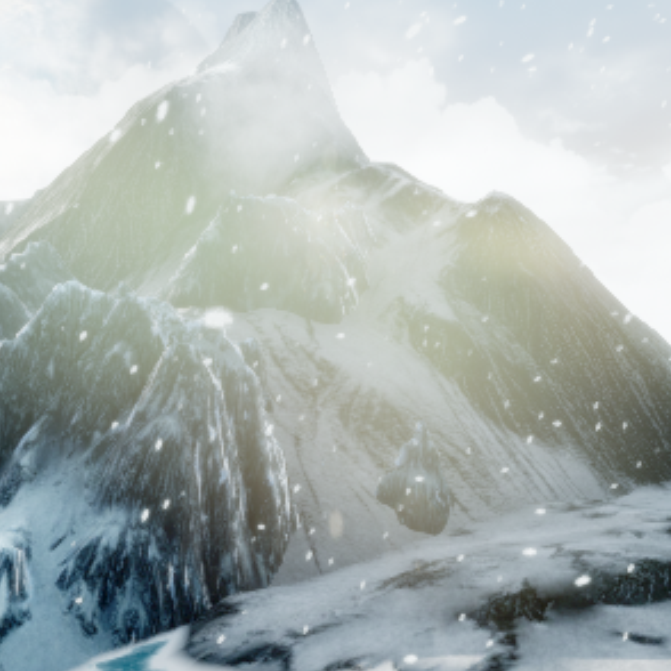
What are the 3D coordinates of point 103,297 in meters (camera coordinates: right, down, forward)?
(-5.08, -0.98, 17.26)

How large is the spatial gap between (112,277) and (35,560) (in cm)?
2463

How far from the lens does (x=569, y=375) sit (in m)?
20.8

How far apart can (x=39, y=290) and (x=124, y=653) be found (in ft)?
81.0

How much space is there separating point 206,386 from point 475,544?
19.4 feet

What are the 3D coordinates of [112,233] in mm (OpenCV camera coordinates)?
(-10539, -5169, 36726)

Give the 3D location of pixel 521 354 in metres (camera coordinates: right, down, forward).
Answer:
(5.51, 0.49, 21.12)

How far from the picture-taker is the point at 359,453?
55.7 feet

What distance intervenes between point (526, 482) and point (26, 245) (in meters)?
28.7

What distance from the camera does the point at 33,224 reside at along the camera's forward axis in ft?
127

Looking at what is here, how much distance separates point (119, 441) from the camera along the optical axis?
46.4 ft

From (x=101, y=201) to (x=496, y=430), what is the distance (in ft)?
87.6

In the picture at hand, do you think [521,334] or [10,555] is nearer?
[10,555]

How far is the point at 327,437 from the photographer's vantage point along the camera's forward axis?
1742cm

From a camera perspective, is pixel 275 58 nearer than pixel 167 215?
No

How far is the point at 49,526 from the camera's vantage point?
12.5m

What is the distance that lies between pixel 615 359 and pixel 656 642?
1514 cm

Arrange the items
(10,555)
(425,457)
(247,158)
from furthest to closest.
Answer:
(247,158)
(425,457)
(10,555)

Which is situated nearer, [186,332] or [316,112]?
[186,332]

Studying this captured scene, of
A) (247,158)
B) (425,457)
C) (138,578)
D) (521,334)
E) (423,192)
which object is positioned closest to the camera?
(138,578)

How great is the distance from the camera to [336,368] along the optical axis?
19.4 meters

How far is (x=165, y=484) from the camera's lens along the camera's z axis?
514 inches

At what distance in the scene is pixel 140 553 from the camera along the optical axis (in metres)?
12.1
